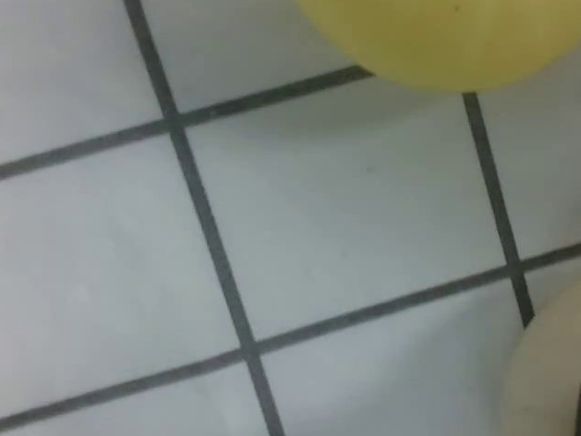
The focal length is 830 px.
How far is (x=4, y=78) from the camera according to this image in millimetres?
137

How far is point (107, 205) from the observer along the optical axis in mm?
140

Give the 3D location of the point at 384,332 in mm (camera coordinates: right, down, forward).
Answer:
(16, 20, 142)

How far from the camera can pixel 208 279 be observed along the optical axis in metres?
0.141

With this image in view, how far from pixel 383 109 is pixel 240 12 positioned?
0.027 m

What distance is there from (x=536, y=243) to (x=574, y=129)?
20 mm

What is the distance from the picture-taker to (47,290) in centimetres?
14.2

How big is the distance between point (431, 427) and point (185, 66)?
0.074m

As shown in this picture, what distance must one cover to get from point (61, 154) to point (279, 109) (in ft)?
0.115

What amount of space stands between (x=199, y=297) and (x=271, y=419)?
2.4 cm

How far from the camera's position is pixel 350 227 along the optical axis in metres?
0.139

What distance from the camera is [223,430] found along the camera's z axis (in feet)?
0.474

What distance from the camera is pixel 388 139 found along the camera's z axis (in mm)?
137

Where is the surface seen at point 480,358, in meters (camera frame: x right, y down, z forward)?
(0.033, 0.025, 0.142)

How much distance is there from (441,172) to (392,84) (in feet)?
0.055

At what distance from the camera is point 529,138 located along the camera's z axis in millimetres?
136

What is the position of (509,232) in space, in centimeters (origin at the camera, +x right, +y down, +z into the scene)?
(3.7, 0.2, 13.9)

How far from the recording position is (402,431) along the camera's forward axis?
0.144 m
